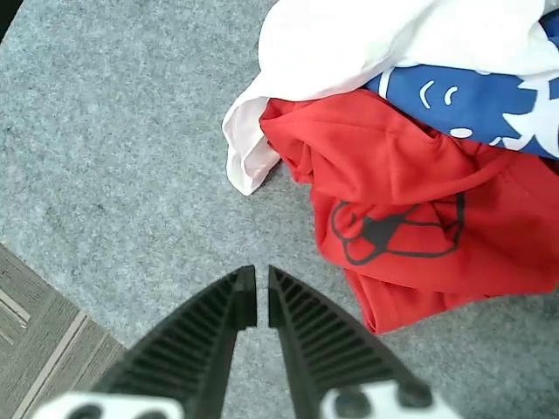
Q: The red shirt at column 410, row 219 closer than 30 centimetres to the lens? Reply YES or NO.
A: YES
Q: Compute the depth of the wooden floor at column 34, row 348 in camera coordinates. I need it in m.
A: 1.105 metres
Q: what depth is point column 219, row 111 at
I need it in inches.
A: 11.6 inches
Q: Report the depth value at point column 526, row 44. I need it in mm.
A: 199 millimetres
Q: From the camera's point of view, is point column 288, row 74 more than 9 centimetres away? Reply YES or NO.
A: YES
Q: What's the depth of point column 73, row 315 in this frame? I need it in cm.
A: 108.9 centimetres
